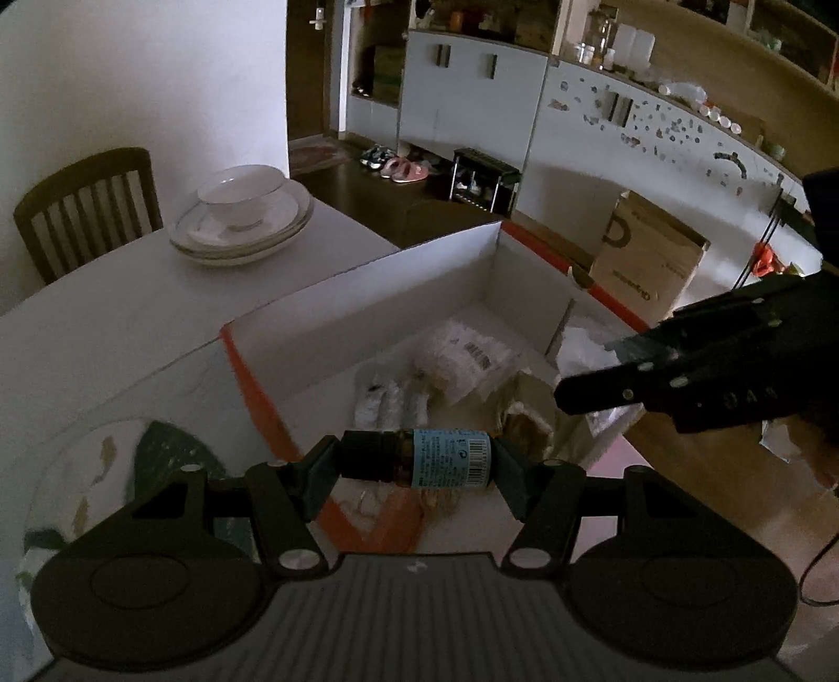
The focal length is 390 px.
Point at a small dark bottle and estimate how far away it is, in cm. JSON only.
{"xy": [419, 459], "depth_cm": 12.6}
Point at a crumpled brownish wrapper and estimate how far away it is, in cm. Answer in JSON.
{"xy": [525, 414], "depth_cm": 28.9}
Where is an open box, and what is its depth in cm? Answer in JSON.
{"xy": [366, 294], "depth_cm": 31.3}
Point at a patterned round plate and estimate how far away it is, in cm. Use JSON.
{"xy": [94, 471], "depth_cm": 25.0}
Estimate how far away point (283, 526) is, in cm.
7.1
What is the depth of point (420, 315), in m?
0.38
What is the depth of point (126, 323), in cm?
36.7
